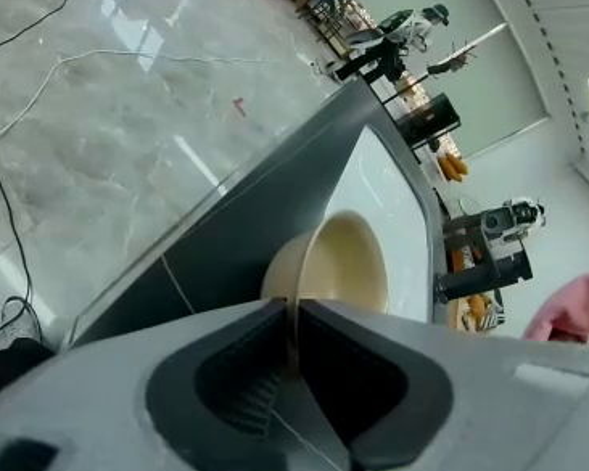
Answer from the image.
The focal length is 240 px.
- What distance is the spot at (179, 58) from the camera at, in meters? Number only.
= 1.02
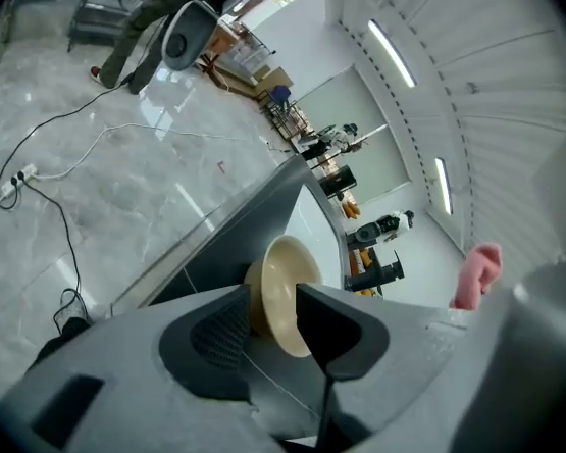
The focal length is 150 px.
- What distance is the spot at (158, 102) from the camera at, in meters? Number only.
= 0.83
